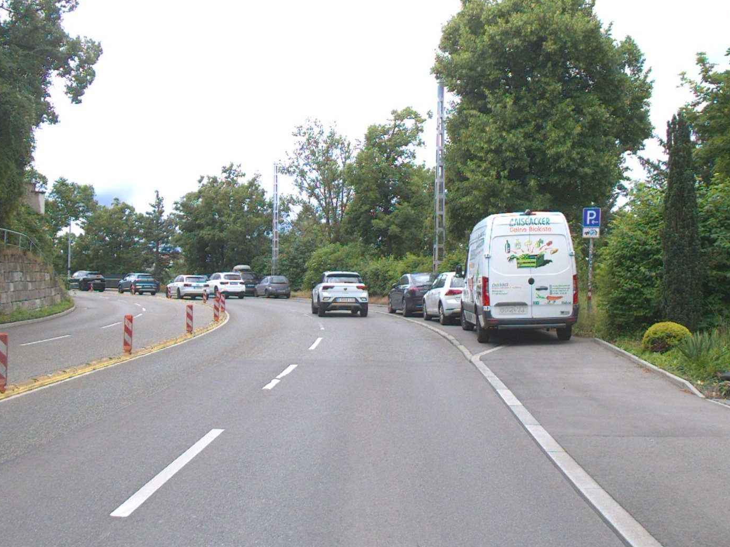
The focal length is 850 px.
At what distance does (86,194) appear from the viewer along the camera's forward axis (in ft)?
175

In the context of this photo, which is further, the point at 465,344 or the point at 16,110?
the point at 16,110

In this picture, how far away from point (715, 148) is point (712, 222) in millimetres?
5922

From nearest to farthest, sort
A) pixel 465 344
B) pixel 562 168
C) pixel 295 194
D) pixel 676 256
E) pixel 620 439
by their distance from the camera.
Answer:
pixel 620 439 → pixel 676 256 → pixel 465 344 → pixel 562 168 → pixel 295 194

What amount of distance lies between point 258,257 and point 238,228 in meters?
3.31

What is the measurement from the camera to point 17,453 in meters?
6.98

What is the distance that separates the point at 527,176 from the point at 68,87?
17.8 m

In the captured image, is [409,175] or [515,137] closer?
[515,137]

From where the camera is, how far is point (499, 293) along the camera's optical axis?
682 inches

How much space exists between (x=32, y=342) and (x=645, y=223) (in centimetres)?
1334

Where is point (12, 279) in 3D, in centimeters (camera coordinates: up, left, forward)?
(-19, 1139, 2714)

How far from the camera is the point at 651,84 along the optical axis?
3531 cm

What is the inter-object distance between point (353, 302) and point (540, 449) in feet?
71.8

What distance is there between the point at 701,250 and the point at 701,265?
0.27 metres

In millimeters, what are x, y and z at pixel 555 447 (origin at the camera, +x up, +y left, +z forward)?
(-1493, -1710, 7727)

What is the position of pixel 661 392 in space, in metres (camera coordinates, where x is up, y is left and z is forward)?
(-1.44, -3.75, 10.88)

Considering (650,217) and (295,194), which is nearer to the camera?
(650,217)

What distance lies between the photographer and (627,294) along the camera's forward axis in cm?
1628

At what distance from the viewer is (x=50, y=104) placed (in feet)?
98.2

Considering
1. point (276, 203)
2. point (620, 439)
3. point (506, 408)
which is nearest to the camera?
point (620, 439)

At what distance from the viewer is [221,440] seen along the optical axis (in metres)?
7.59

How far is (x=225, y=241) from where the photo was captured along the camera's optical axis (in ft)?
220

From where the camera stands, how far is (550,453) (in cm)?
736
